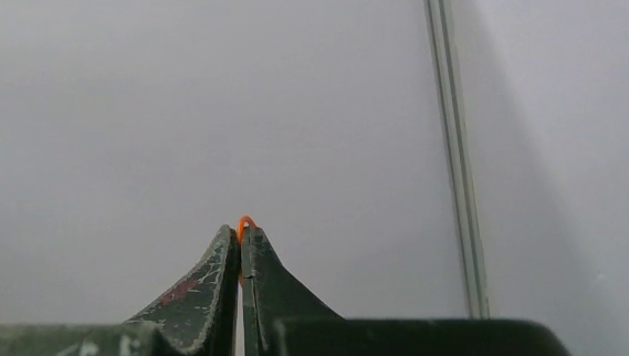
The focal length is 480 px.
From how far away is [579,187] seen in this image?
0.736 metres

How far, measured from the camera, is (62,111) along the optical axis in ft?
2.214

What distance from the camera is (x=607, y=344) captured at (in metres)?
0.778

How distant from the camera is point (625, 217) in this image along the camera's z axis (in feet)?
2.243

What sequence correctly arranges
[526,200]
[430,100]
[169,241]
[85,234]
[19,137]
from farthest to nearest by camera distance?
[430,100]
[526,200]
[169,241]
[85,234]
[19,137]

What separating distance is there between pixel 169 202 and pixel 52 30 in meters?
0.315

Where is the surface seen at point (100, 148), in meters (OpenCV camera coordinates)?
(-0.333, -0.045, 0.706)

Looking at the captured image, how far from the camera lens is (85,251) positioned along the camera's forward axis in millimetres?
726

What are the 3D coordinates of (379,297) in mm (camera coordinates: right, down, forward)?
(123, 232, 953)

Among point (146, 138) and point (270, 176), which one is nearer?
point (146, 138)

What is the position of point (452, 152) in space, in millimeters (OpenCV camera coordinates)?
(256, -49, 934)

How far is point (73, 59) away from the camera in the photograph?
66.8 centimetres

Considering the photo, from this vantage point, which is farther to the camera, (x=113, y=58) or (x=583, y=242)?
(x=583, y=242)

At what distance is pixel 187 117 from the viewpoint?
748 mm

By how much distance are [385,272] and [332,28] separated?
1.532 ft

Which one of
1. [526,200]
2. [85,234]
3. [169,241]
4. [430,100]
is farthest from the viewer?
[430,100]

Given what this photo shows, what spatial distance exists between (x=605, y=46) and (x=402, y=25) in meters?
0.321

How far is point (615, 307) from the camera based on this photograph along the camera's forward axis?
0.743 metres

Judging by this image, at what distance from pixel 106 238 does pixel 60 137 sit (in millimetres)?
175

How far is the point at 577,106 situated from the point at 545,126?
67 mm

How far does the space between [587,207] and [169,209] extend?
2.060 feet

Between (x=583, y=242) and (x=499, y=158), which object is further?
(x=499, y=158)

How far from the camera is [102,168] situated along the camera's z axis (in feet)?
2.337
